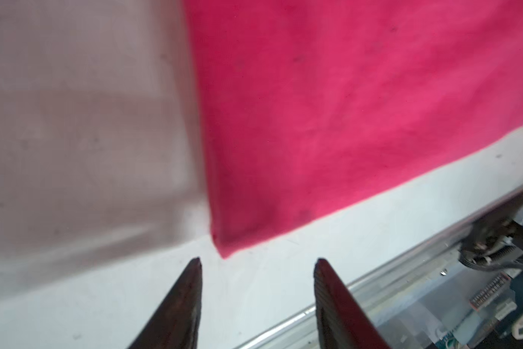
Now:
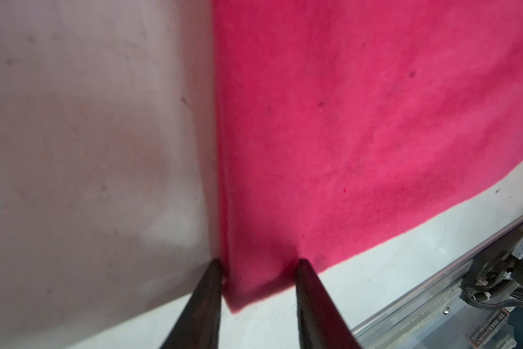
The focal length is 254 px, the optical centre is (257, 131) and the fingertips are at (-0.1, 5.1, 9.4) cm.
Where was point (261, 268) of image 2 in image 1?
[246, 217]
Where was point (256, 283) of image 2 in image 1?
[242, 231]
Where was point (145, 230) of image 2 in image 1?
[139, 180]
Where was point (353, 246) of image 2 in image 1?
[337, 201]
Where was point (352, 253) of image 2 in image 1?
[337, 207]
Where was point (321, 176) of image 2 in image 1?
[303, 133]
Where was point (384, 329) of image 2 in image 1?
[380, 287]
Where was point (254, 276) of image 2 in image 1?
[240, 224]
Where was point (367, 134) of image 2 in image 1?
[348, 92]
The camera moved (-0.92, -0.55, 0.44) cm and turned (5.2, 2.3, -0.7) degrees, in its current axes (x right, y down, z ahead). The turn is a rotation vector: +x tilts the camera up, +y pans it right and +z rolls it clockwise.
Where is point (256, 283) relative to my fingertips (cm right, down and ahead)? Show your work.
Match in image 1: (242, 231)
Lens distortion: small, but non-square pixels can throw off triangulation
Depth: about 9.8 cm
Right of the camera: about -0.1 cm
Down from the camera: about 5.5 cm
Offset = (right, down, depth) - fingertips = (-0.1, 5.5, 9.8) - (-0.1, 5.1, 9.4) = (0.0, 0.4, 0.4) cm
Would the fingertips close on that exact spot? yes
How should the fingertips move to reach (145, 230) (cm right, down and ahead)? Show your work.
Match in image 1: (139, 180)
Lens distortion: small, but non-square pixels can throw off triangulation
Depth: about 7.5 cm
Right of the camera = (x - centre x) * depth / focal length = (145 - 257) * 7.5 / 254 = -3.3 cm
Down from the camera = (y - centre y) * depth / focal length = (230 - 131) * 7.5 / 254 = 2.9 cm
Offset = (right, down, depth) - fingertips = (-3.3, 2.9, 7.5) - (-0.1, 5.1, 9.4) = (-3.2, -2.2, -1.9) cm
Would the fingertips close on that exact spot? no
